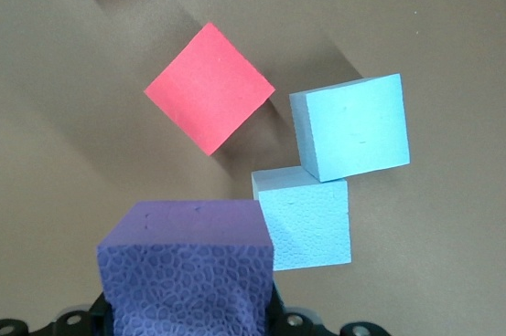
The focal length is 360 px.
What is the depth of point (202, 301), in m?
0.125
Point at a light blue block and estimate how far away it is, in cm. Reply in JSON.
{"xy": [350, 125], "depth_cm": 22.9}
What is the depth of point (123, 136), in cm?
29.4
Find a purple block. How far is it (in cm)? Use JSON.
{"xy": [186, 265], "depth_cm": 12.4}
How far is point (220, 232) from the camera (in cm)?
13.3
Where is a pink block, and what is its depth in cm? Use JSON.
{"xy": [209, 89], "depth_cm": 22.8}
